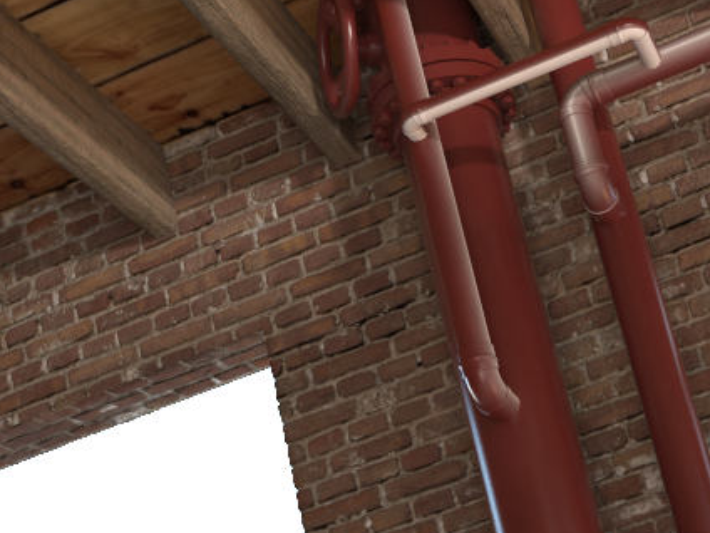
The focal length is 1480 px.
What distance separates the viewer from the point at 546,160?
4.06 metres

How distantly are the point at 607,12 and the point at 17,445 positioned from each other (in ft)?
7.02

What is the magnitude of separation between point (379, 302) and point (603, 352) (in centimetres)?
67

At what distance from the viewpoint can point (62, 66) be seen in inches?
167

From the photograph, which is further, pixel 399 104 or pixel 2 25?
pixel 2 25

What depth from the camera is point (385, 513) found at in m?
3.87

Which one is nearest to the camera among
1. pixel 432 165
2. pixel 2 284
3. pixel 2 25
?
pixel 432 165

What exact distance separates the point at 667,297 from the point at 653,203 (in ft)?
0.88

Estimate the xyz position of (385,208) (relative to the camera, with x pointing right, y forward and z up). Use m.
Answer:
(0.09, 4.22, 0.16)

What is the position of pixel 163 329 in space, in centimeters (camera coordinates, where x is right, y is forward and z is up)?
(-54, 439, -19)

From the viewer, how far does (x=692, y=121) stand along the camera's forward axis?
3.91m

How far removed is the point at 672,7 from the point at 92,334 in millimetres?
1888

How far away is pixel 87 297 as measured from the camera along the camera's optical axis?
14.9 feet

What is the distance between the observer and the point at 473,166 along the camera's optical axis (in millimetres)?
3796

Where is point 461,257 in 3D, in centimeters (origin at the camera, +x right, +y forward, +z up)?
(25, 352, 2)

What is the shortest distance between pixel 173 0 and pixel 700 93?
1389mm

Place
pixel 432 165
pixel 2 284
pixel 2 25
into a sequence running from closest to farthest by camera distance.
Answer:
pixel 432 165
pixel 2 25
pixel 2 284

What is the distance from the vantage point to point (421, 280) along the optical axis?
4090mm

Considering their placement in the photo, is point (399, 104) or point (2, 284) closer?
point (399, 104)

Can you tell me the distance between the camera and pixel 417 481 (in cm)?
386

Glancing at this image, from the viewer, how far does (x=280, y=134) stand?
4.47 metres

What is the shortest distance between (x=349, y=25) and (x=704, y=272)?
1083 mm

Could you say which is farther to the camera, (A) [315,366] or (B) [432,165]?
(A) [315,366]
